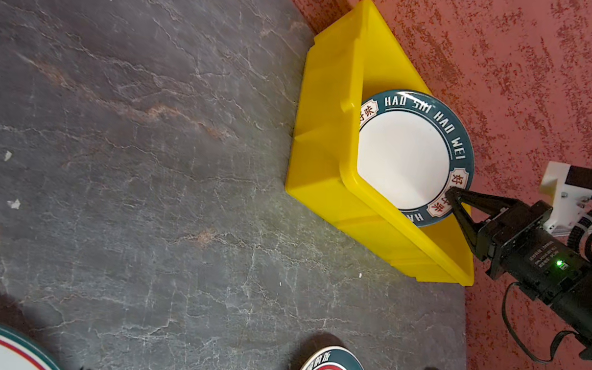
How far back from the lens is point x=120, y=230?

about 23.5 cm

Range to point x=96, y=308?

about 21.2 cm

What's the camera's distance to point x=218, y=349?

about 28.0 cm

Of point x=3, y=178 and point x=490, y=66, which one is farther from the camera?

point x=490, y=66

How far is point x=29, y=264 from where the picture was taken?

about 18.8 cm

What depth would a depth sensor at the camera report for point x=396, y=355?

about 52.6 cm

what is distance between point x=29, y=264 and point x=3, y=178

about 5.3 cm

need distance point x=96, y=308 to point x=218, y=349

about 11.2 cm

